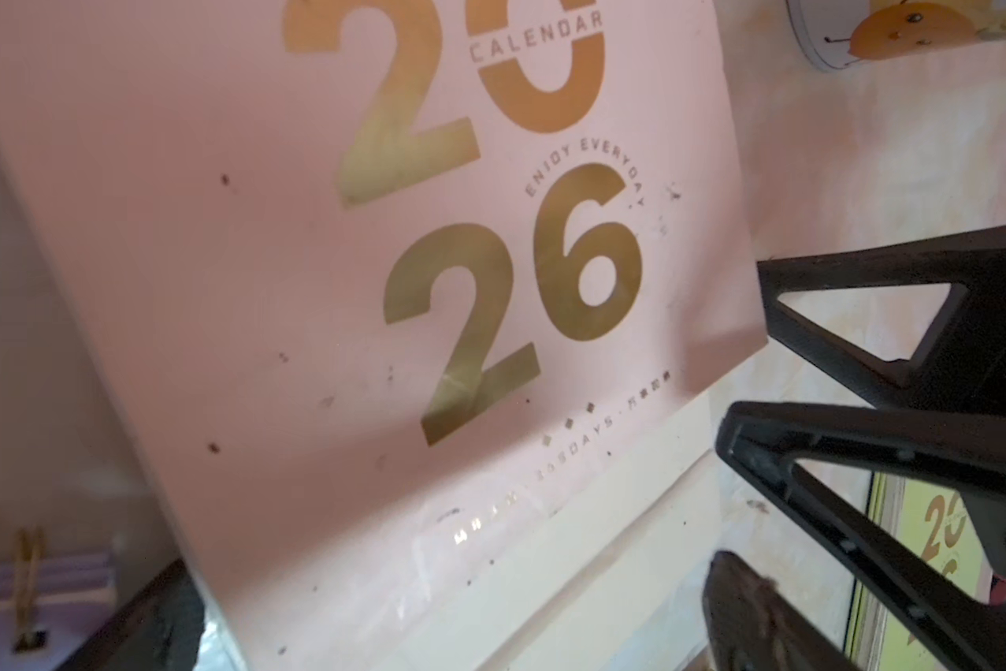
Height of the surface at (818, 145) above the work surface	0.0cm
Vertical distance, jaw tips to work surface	2.9cm
